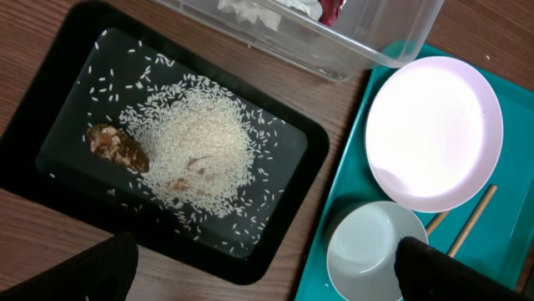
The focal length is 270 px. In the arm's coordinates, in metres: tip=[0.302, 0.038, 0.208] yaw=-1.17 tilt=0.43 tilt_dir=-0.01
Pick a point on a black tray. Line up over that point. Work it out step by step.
Black tray: pixel (43, 149)
Spot straight below the gripper: (233, 169)
Gap right in the image ~ -0.189 m
Gap up in the image ~ 0.023 m
Image right, in the arm's axes = (cos(yaw), sin(yaw)) = (cos(-1.17), sin(-1.17)) = (0.390, -0.921)
Image up, in the arm's axes = (-sin(yaw), cos(yaw)) = (0.921, 0.390)
Move = gap right * image right + gap up * image up = -0.189 * (0.390, -0.921) + 0.023 * (0.921, 0.390) = (-0.053, 0.183) m
New position = tip + move = (0.302, 0.038) + (-0.053, 0.183) = (0.249, 0.221) m
Distance to move = sqrt((-0.053)**2 + 0.183**2) = 0.191 m
Lined up before the move (within 0.02 m)? 0.191 >= 0.02, so no
